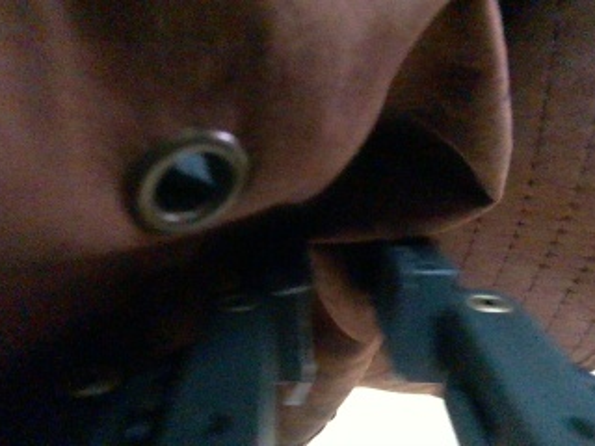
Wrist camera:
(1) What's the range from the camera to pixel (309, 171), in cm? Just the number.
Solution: 7.2
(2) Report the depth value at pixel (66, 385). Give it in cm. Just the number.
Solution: 6.3
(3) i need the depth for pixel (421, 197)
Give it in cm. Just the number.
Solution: 8.7
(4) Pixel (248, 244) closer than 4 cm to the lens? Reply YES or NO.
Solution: NO
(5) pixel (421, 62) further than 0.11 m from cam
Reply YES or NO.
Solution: NO
